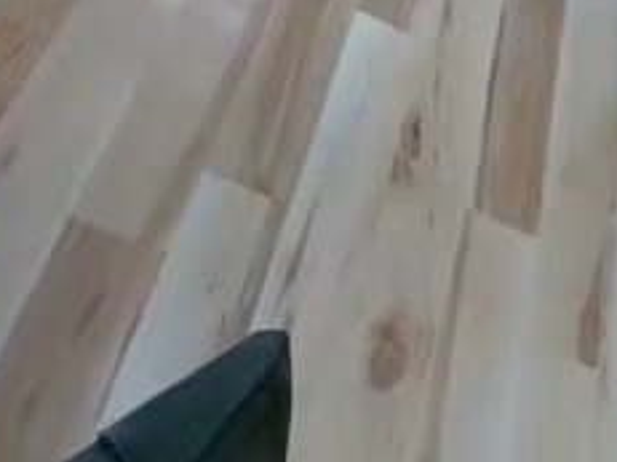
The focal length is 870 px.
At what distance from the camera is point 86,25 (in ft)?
1.417

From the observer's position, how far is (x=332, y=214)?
0.426 metres

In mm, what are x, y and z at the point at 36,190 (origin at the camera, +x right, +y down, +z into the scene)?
(-115, -17, 383)

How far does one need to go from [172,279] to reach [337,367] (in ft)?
0.270

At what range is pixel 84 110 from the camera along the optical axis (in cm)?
40.9

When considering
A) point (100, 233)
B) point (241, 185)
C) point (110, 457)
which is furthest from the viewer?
point (241, 185)

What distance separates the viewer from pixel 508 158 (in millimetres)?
482

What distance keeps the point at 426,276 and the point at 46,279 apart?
0.175 m

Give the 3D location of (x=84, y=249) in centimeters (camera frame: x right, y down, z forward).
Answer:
(-9.3, 0.8, 37.7)

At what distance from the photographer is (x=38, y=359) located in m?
0.350

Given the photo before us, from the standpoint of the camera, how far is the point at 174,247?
392mm

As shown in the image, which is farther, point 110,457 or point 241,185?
point 241,185

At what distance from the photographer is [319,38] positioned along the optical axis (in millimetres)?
478

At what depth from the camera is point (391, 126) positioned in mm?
464

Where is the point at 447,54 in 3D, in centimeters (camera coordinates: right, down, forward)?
(8.3, -10.4, 50.6)

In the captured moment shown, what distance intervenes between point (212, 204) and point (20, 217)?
0.272 feet

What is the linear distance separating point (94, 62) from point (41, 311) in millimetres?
129

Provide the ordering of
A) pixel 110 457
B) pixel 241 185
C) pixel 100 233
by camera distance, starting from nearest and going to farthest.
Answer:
pixel 110 457 < pixel 100 233 < pixel 241 185

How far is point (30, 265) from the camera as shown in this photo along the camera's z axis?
36.7cm

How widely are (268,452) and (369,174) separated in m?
0.357

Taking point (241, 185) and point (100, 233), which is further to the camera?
point (241, 185)

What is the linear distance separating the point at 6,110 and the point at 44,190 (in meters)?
0.043
